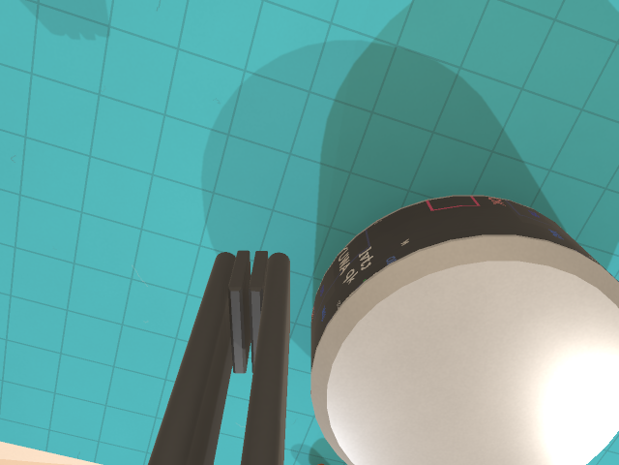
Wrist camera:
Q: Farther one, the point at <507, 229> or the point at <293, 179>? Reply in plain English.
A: Looking at the point at <507, 229> and the point at <293, 179>, the one further back is the point at <293, 179>.
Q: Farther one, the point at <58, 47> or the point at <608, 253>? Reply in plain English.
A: Looking at the point at <58, 47> and the point at <608, 253>, the one further back is the point at <608, 253>.
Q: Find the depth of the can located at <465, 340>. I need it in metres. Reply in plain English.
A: The estimated depth of the can located at <465, 340> from the camera is 0.123 m.
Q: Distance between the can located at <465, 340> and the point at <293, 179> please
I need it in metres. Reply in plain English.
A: The distance from the can located at <465, 340> to the point at <293, 179> is 0.061 m.
